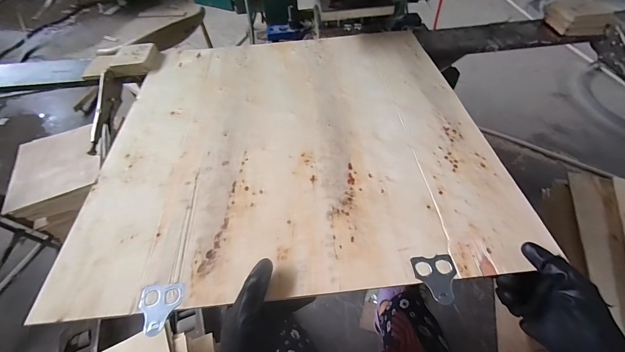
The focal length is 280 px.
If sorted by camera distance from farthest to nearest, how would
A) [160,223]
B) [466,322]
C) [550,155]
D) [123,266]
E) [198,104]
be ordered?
1. [550,155]
2. [466,322]
3. [198,104]
4. [160,223]
5. [123,266]

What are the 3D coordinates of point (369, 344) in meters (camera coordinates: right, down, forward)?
(0.235, 0.692, 1.131)

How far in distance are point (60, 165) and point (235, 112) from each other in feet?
3.449

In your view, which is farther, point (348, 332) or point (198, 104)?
point (348, 332)

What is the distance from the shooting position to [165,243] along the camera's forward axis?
14.51 inches

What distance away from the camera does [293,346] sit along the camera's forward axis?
65.1 centimetres

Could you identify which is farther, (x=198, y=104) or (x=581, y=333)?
(x=198, y=104)

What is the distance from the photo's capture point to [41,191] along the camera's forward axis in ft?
3.461

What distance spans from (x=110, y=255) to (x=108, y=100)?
0.416 meters

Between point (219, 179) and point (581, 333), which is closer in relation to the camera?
point (581, 333)

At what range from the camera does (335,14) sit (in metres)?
0.608

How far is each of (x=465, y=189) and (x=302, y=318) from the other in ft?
3.188

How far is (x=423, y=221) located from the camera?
36.4 centimetres

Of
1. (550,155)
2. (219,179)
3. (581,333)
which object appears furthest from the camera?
(550,155)

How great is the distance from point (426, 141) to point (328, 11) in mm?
377

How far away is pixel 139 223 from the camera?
38.8 cm

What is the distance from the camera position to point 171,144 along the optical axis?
483mm

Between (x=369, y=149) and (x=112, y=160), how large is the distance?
42.6 cm

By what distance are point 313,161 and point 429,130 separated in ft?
0.678

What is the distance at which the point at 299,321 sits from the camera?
1.128m

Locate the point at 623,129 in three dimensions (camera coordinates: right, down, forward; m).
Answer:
(1.834, -0.275, 1.627)

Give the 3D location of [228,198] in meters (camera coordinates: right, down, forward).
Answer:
(-0.124, 0.033, 0.407)

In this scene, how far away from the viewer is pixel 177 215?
393mm
